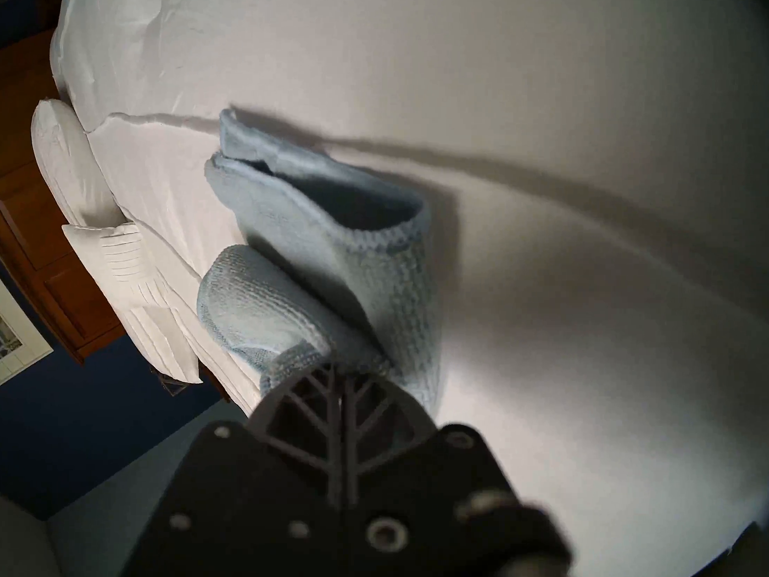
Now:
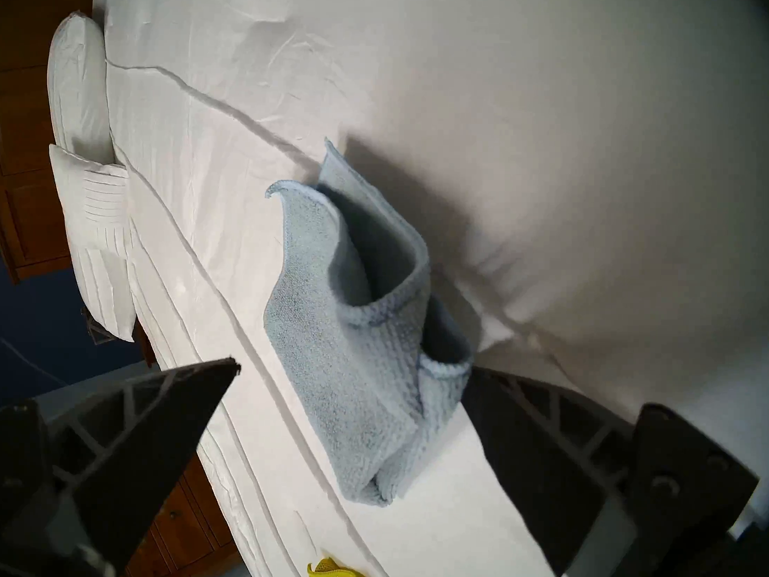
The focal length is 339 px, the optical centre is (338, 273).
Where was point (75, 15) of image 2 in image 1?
[42, 102]
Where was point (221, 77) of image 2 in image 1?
[142, 90]
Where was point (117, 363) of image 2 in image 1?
[199, 409]
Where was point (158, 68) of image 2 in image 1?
[110, 114]
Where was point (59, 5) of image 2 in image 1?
[29, 99]
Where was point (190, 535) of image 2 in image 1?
hidden
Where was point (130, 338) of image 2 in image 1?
[198, 380]
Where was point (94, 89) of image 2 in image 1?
[83, 162]
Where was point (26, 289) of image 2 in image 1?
[93, 365]
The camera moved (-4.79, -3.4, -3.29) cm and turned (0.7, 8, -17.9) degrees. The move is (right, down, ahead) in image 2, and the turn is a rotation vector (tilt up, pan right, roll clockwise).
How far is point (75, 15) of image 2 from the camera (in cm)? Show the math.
In image 1: (42, 102)
Lens distortion: too large to triangulate
Estimated depth ≈ 74.2 cm
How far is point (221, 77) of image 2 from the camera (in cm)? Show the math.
In image 1: (142, 90)
Lens distortion: too large to triangulate
Estimated depth ≈ 28.8 cm
